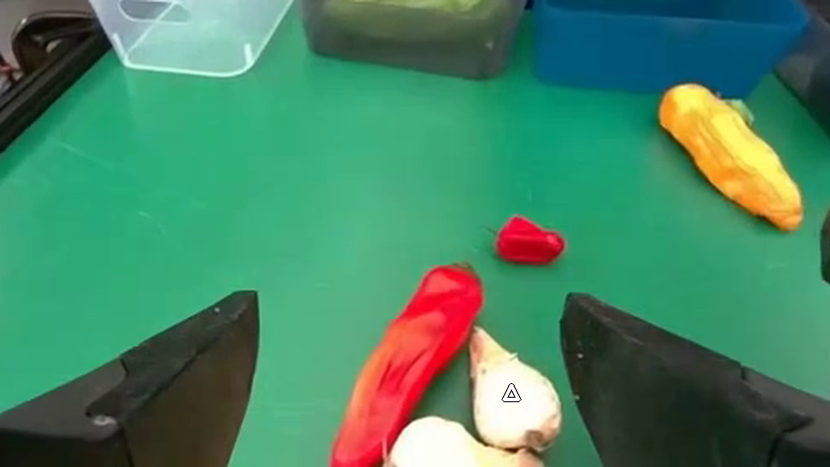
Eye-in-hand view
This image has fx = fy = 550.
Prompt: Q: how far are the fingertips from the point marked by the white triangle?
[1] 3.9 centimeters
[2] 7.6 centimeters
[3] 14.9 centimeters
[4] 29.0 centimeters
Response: 3

